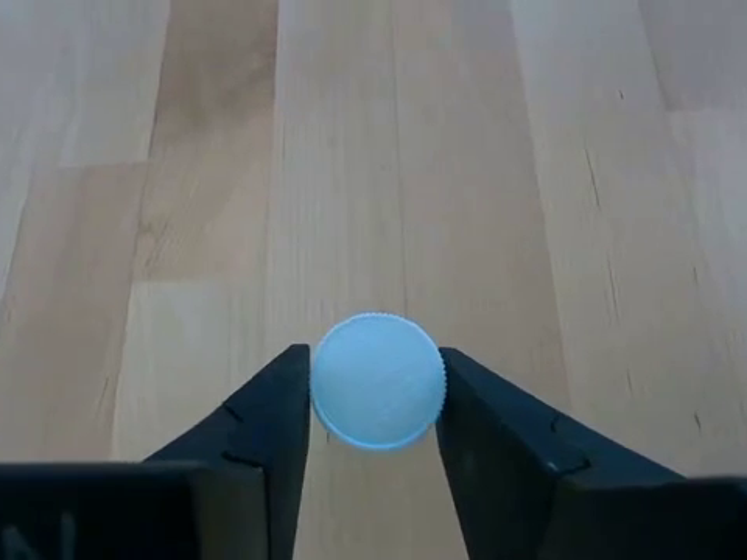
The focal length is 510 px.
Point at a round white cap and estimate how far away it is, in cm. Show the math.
Position in the image: (377, 375)
Edges: (378, 313), (378, 450)
Span in the image = 450 - 313 = 137 px
Actual span ≈ 2.6 cm
Depth = focal length * actual span / span in the image = 510 * 2.6 / 137 = 9.7 cm
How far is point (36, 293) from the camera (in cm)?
17.8
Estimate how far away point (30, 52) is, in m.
0.217
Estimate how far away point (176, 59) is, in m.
0.207
